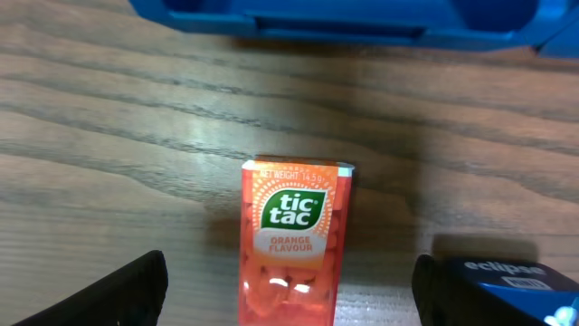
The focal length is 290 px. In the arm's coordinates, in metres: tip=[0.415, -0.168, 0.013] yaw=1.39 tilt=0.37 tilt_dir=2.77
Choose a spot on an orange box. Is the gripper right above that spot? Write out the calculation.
Orange box: at (297, 217)
Going straight down, the gripper lands at: (283, 265)
Gap right in the image ≈ 0.005 m
Gap up in the image ≈ 0.018 m
Image right, in the arm's axes = (cos(yaw), sin(yaw)) = (cos(1.39), sin(1.39)) = (0.180, 0.984)
Image up, in the arm's axes = (-sin(yaw), cos(yaw)) = (-0.984, 0.180)
Move = gap right × image right + gap up × image up = 0.005 × (0.180, 0.984) + 0.018 × (-0.984, 0.180) = (-0.017, 0.008) m
New position = tip + move = (0.415, -0.168) + (-0.017, 0.008) = (0.398, -0.160) m
Distance to move = √((-0.017)² + 0.008²) = 0.019 m
Lined up (within 0.02 m)? 0.019 < 0.02, so yes
